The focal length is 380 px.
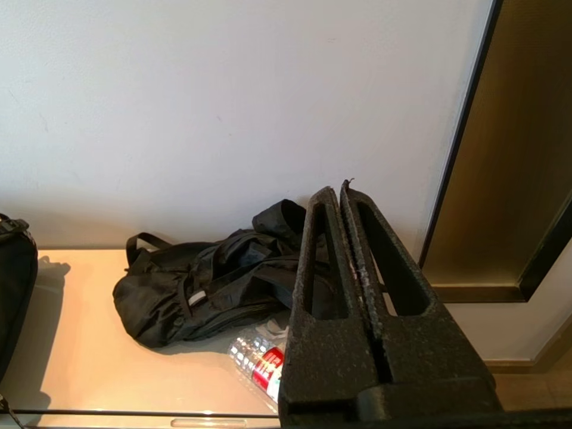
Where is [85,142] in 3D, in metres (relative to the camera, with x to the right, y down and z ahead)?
(-0.344, -0.124, 0.659)

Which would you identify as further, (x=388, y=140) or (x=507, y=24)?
(x=388, y=140)

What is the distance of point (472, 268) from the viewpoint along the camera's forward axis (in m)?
0.907

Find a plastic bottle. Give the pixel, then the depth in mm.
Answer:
(261, 363), 590 mm

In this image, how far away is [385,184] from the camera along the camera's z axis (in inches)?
27.40

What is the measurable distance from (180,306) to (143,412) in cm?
17.4

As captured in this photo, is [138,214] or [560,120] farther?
[138,214]

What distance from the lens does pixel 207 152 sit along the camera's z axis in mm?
662

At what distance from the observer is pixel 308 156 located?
658 mm

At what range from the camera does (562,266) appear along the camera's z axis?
87.3cm

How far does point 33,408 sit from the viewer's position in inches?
24.44

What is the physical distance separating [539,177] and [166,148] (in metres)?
0.670

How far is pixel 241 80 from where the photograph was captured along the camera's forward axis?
564 millimetres

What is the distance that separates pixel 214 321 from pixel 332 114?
1.231 feet

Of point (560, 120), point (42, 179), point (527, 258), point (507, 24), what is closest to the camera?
point (507, 24)

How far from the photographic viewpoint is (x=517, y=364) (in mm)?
1288

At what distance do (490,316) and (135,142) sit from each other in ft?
3.290

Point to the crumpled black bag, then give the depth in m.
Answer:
(201, 291), 0.645 m

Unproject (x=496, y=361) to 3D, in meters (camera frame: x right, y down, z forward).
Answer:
(0.702, 0.493, 1.269)
